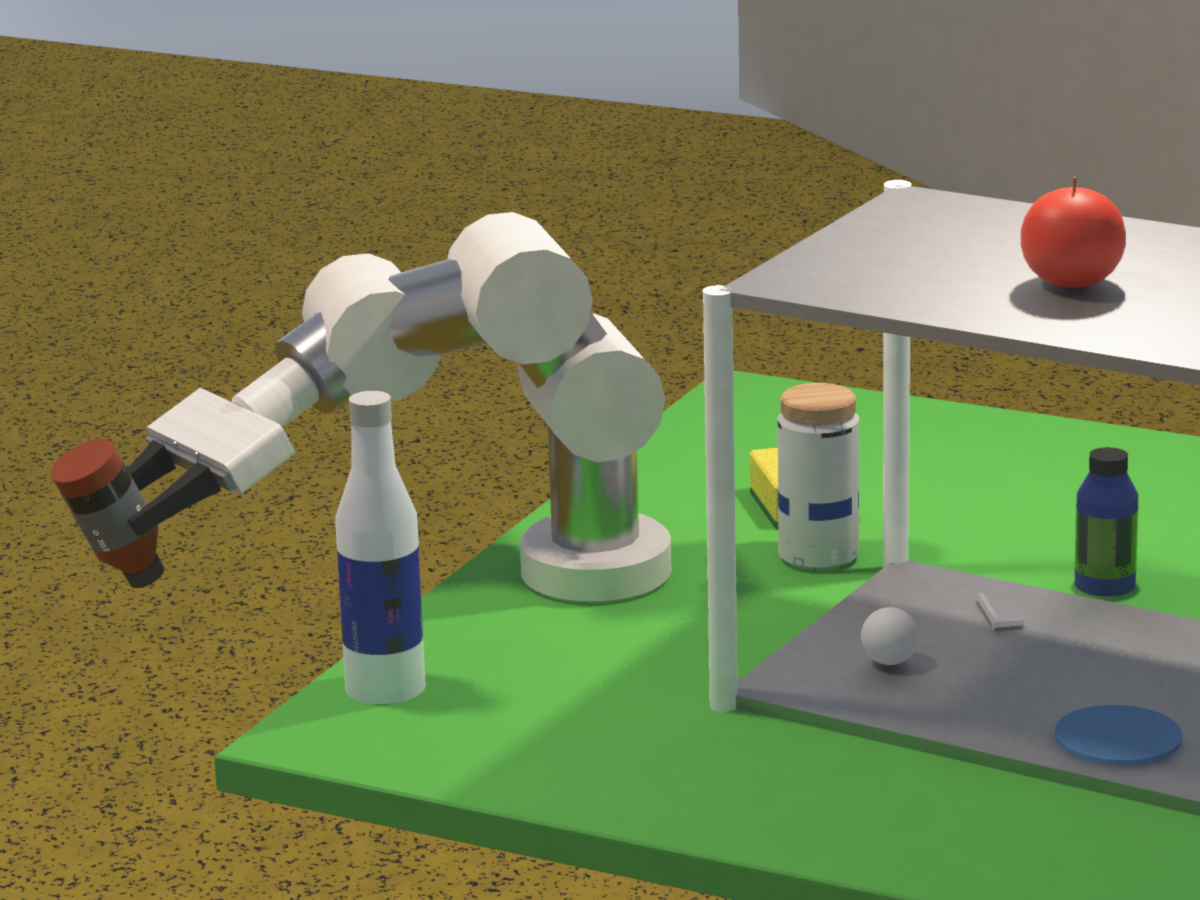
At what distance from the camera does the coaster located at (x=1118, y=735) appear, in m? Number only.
2.45

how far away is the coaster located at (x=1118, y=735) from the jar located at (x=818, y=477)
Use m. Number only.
0.39

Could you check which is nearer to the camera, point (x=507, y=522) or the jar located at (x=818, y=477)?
jar located at (x=818, y=477)

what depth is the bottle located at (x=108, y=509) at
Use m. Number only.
2.61

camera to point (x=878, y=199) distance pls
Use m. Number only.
2.62

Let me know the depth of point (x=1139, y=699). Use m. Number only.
2.52

